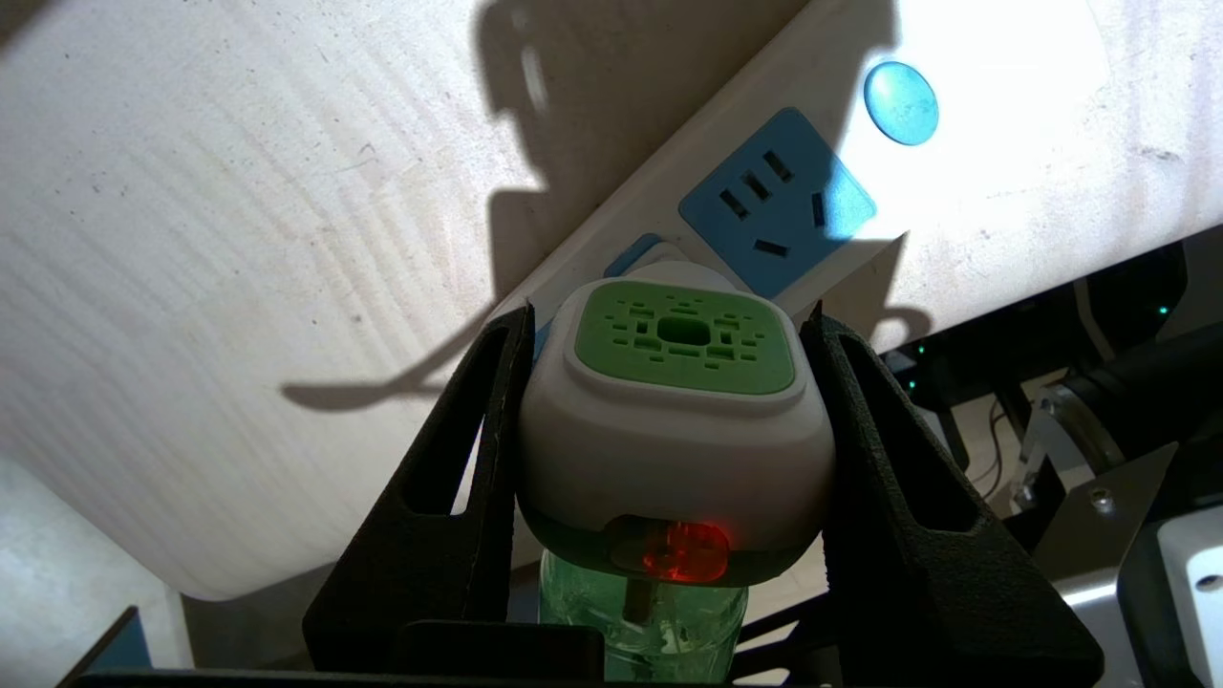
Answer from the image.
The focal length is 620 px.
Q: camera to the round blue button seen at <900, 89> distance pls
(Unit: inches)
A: The distance between the lens and the round blue button seen at <900, 89> is 5.1 inches.
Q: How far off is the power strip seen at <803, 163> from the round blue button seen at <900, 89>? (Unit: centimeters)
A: The segment joining the round blue button seen at <900, 89> and the power strip seen at <803, 163> has a length of 2.4 centimeters.
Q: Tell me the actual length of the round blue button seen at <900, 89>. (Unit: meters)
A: The span of the round blue button seen at <900, 89> along its longest direction is 0.019 meters.
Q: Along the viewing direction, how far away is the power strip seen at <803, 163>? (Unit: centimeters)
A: The power strip seen at <803, 163> has a depth from the camera of 13.7 centimeters.
